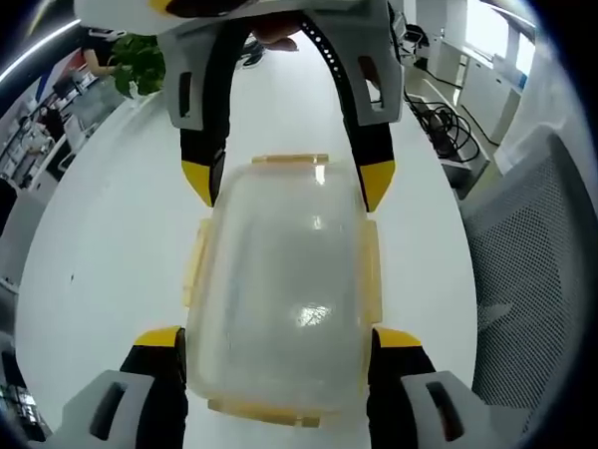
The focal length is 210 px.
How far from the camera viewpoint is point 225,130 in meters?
0.11

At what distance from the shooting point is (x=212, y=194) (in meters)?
0.13

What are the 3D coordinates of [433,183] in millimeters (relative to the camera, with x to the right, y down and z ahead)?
(174, -54, 230)

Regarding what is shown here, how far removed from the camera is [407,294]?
0.17 metres

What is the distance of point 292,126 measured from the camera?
0.999 ft

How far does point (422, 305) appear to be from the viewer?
0.528 feet

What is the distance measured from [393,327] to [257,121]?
13.65 inches

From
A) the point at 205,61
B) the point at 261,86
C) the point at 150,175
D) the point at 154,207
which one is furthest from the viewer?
the point at 261,86

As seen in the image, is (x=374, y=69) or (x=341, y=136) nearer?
(x=374, y=69)

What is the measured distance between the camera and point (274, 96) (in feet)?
1.21

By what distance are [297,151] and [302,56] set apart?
1.658 feet

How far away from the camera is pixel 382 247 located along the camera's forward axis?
0.20 m

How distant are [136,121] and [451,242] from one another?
2.645 feet

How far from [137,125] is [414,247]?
712 mm

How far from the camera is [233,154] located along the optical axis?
0.28 metres

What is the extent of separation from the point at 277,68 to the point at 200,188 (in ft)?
1.74

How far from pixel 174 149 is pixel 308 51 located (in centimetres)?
58.5

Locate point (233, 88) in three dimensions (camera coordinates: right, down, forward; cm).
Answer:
(-15.4, -33.5, 42.2)

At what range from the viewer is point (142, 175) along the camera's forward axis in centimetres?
29.6

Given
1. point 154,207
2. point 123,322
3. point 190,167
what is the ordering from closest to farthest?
point 190,167 → point 123,322 → point 154,207

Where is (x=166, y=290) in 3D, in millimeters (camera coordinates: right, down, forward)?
(-142, 71, 188)

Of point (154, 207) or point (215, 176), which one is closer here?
point (215, 176)

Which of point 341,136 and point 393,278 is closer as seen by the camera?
point 393,278
